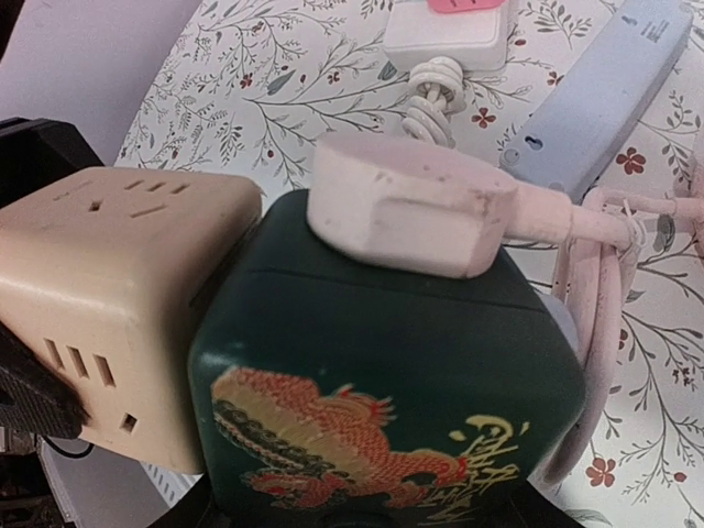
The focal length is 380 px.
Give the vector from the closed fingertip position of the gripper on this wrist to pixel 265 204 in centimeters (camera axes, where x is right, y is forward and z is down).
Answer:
(-7.0, 19.4, -9.8)

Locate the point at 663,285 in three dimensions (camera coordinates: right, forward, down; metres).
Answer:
(0.160, 0.148, 0.012)

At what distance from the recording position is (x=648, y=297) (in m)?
0.151

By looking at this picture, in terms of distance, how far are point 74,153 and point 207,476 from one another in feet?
0.359

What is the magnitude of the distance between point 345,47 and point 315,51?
3.3cm

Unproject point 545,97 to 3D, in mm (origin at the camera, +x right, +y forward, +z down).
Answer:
(115, 191, -100)

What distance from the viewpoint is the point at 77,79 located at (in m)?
0.392

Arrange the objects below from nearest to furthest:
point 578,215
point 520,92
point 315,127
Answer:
point 578,215, point 520,92, point 315,127

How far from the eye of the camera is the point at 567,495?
0.153 metres

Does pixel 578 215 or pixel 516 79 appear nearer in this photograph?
pixel 578 215

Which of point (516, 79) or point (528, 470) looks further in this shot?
point (516, 79)

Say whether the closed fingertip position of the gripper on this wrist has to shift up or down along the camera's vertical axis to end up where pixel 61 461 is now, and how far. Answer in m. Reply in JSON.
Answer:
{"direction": "down", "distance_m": 0.315}

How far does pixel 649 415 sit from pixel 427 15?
26.8 centimetres

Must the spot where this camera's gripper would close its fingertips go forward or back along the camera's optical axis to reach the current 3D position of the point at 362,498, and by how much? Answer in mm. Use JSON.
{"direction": "back", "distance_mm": 43}

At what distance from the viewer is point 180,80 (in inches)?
15.77

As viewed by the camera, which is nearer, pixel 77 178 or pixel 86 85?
pixel 77 178

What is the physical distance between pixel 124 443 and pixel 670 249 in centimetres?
23.5

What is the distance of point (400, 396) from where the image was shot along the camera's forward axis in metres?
0.040

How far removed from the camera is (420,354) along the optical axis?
0.137ft

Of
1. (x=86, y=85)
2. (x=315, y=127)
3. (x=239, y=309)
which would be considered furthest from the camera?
(x=86, y=85)

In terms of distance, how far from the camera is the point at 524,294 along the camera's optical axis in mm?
56

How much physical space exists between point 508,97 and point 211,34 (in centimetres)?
37.7

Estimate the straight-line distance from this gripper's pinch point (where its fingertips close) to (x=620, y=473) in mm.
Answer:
159

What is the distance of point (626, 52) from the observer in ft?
0.470

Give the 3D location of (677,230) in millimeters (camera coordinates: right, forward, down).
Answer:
(171, 146, -17)

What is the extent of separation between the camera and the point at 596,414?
72 mm

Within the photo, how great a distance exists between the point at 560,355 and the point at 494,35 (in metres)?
0.206
